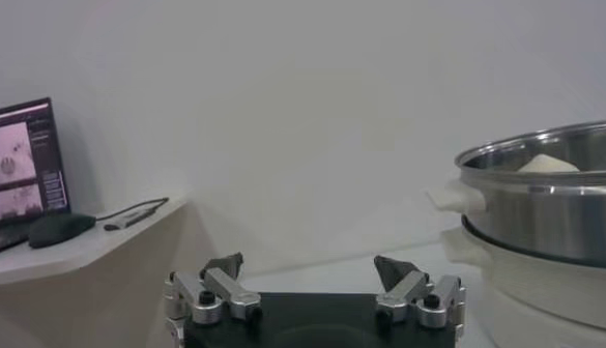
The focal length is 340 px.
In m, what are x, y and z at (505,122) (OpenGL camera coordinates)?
(0.397, 0.101, -0.674)

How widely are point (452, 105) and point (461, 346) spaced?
0.45m

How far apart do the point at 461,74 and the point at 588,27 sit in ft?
0.78

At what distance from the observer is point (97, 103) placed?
0.73 metres

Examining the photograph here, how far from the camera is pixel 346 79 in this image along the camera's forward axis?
686 millimetres

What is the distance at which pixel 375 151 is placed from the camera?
700mm

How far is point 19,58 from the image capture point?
73.1 centimetres

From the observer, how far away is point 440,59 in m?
0.67

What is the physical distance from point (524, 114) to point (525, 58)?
0.11 meters

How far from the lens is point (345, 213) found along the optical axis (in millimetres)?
722

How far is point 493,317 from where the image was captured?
375 millimetres

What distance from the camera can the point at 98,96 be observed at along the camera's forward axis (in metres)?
0.73

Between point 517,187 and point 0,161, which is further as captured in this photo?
point 0,161

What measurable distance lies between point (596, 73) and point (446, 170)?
0.32m

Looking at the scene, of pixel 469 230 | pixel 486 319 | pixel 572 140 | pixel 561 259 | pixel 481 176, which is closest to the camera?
pixel 561 259

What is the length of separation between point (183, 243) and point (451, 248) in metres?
0.58

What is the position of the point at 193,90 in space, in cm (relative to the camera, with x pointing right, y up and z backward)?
(-23.0, 17.4, -71.0)

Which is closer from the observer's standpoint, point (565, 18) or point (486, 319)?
point (486, 319)

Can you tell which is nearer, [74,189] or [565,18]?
[565,18]

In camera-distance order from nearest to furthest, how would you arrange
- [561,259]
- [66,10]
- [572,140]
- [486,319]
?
1. [561,259]
2. [486,319]
3. [572,140]
4. [66,10]

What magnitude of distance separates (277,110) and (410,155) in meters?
0.29

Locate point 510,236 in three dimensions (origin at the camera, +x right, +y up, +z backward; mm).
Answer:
(190, -58, -314)

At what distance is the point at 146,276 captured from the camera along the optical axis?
77.5 cm
